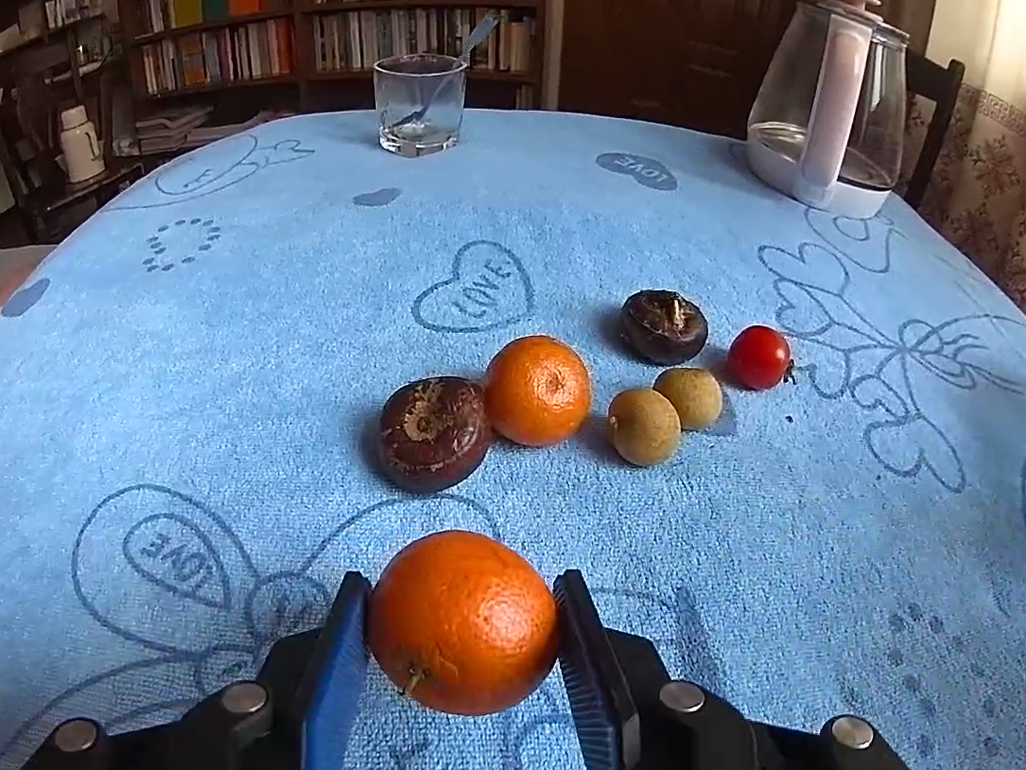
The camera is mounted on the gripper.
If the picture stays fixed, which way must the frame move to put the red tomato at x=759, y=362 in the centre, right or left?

right

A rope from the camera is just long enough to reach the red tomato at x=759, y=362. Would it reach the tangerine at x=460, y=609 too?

yes

